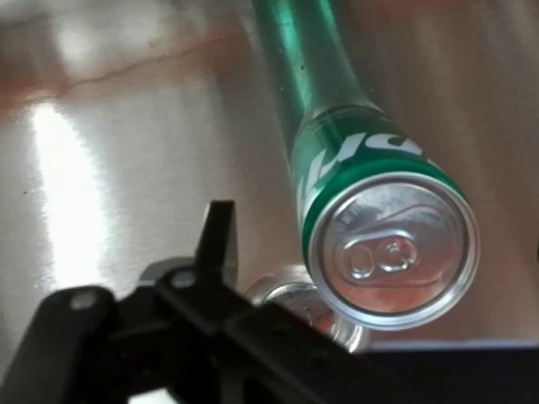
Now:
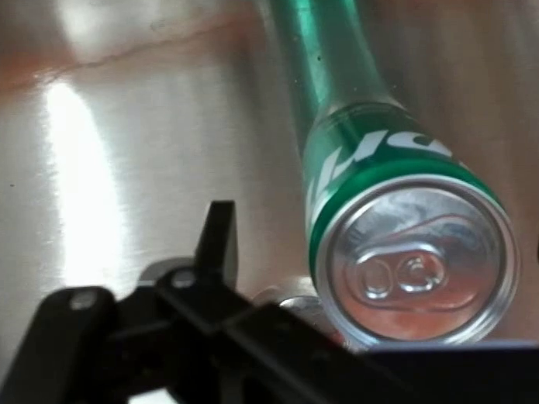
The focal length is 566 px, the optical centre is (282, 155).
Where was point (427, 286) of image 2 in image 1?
[403, 266]
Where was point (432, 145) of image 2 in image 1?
[404, 145]
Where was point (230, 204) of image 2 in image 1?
[230, 204]
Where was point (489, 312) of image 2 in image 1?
[457, 286]
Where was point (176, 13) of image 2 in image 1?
[172, 31]
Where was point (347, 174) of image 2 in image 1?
[332, 173]
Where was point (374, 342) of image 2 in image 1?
[363, 318]
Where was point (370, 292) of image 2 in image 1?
[355, 273]
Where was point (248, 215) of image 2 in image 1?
[243, 212]
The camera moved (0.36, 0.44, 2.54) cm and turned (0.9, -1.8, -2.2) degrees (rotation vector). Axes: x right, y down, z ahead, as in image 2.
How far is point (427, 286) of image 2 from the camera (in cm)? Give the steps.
In image 1: (403, 266)
Lens distortion: small
Corrected for the turn = (403, 266) rotated by (-0.9, 1.8, 2.2) degrees = (418, 281)
Shift in x = 418 - 427 = -9 px, too small to triangulate
Depth: about 15.2 cm
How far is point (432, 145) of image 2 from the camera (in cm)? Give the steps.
In image 1: (404, 145)
Lens distortion: small
Corrected for the turn = (404, 145) rotated by (-0.9, 1.8, 2.2) degrees = (423, 159)
Shift in y = 159 - 145 = 14 px
Pixels from centre = 159 - 155 = 4 px
Depth = (focal length * move down - pixels from centre * move ahead) / shift = (566 * 0.44 - 4 * 2.54) / 14 = (249.04 - 10.16) / 14 = 238.88 / 14 = 17.1 cm
